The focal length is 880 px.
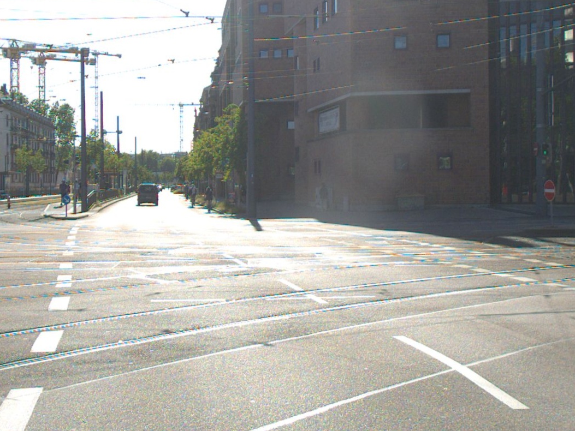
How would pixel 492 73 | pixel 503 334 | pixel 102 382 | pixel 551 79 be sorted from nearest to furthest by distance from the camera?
1. pixel 102 382
2. pixel 503 334
3. pixel 551 79
4. pixel 492 73

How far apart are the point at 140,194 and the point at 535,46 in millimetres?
40466

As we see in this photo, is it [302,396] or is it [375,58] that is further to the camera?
[375,58]

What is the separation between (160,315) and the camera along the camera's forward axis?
1106cm

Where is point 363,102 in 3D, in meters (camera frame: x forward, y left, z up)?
(52.64, -4.49, 6.42)

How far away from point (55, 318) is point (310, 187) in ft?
171

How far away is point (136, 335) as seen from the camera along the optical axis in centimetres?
949

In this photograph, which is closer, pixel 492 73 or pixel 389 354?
pixel 389 354

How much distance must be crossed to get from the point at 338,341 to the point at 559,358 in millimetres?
2142

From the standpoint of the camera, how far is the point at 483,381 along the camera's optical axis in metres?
6.84

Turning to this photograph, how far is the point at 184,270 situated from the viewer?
54.2ft

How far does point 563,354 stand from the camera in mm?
7858

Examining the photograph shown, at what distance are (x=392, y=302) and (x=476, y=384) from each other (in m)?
5.24

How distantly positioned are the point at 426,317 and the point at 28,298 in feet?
19.6

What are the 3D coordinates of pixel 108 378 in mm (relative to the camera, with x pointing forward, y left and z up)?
(7295, 1486, -1291)

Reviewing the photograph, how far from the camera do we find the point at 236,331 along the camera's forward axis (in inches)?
385

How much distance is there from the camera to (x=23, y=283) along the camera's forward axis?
48.7 ft

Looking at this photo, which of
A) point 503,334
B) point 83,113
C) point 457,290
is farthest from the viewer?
point 83,113

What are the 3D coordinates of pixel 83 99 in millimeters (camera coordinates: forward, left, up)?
(54902, 12917, 7027)

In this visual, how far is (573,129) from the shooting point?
159 ft

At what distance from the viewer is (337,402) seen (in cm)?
637

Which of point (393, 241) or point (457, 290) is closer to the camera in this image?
point (457, 290)

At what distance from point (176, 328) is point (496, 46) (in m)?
43.9
